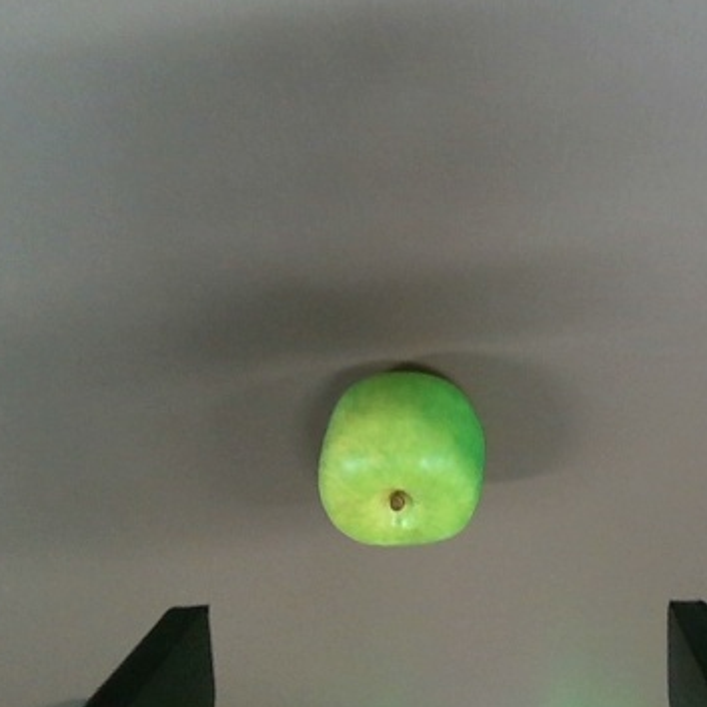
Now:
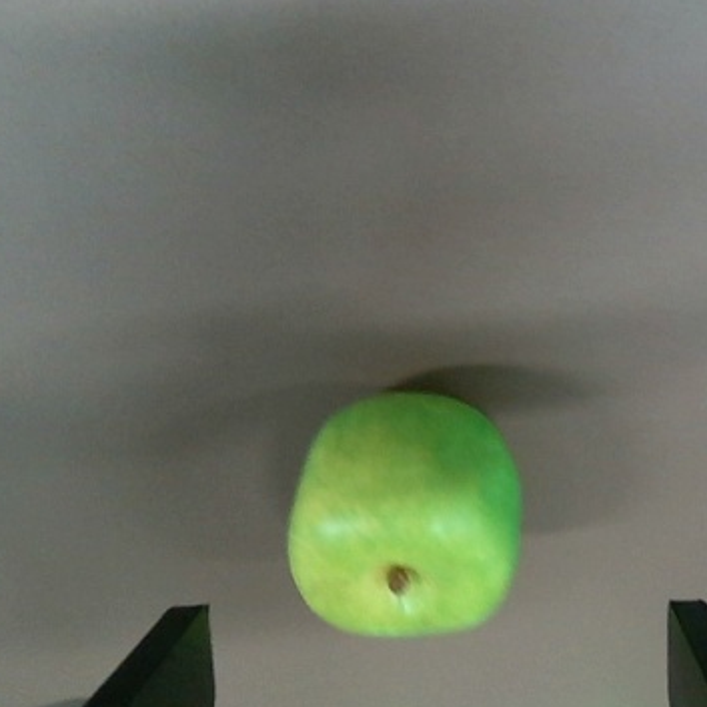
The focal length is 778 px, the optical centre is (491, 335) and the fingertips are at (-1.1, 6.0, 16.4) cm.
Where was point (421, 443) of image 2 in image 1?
[412, 404]
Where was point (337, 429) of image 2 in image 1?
[353, 395]
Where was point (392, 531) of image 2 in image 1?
[393, 464]
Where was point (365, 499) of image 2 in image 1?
[375, 443]
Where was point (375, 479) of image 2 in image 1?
[381, 429]
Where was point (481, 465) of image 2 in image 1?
[455, 420]
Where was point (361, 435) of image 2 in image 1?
[370, 399]
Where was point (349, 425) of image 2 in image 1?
[362, 393]
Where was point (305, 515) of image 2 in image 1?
[332, 455]
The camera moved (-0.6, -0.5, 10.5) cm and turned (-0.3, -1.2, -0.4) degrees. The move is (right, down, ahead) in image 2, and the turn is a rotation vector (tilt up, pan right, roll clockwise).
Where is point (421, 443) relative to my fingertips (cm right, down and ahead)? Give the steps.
Match in image 1: (412, 404)
Lens distortion: small
Corrected for the turn = (412, 404) rotated by (0.3, 1.2, 0.4) degrees = (428, 399)
Shift in y = 399 - 443 = -44 px
Pixels from centre = 399 - 335 = 64 px
Depth = (focal length × move down - pixels from centre × move ahead) / shift = (778 × (-0.5) - 64 × 10.5) / (-44) = (-389 - 672) / (-44) = -1061 / (-44) = 24.1 cm
Right of the camera = (x - centre x) × depth / focal length = (421 - 491) × 24.1 / 778 = -2.2 cm
Down from the camera = (y - centre y) × depth / focal length = (443 - 335) × 24.1 / 778 = 3.3 cm
Offset = (right, down, depth) - fingertips = (-2.2, 3.3, 24.1) - (-1.1, 6.0, 16.4) = (-1.1, -2.7, 7.7) cm
Is that point where the fingertips would close? no
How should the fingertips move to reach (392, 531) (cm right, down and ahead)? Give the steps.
Match in image 1: (393, 464)
Lens distortion: small
Corrected for the turn = (393, 464) rotated by (0.3, 1.2, 0.4) degrees = (409, 459)
Shift in y = 459 - 531 = -72 px
Pixels from centre = 459 - 335 = 124 px
Depth = (focal length × move down - pixels from centre × move ahead) / shift = (778 × (-0.5) - 124 × 10.5) / (-72) = (-389 - 1302) / (-72) = -1691 / (-72) = 23.5 cm
Right of the camera = (x - centre x) × depth / focal length = (392 - 491) × 23.5 / 778 = -3.0 cm
Down from the camera = (y - centre y) × depth / focal length = (531 - 335) × 23.5 / 778 = 5.9 cm
Offset = (right, down, depth) - fingertips = (-3.0, 5.9, 23.5) - (-1.1, 6.0, 16.4) = (-1.9, -0.1, 7.1) cm
Is that point where the fingertips would close? no
